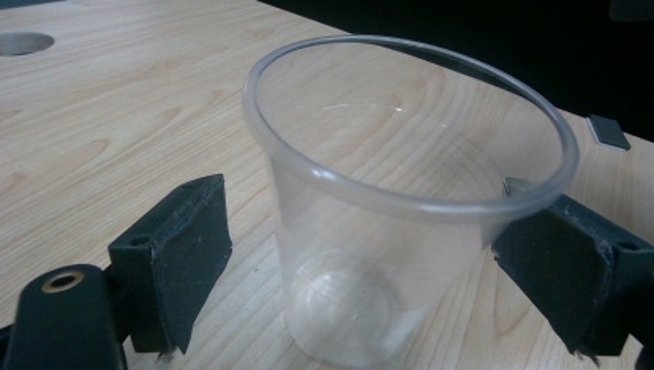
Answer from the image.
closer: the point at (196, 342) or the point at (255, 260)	the point at (196, 342)
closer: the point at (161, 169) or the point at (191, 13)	the point at (161, 169)
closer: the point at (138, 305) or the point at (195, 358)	the point at (138, 305)
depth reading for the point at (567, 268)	7 cm
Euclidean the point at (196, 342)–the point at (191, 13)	36 cm
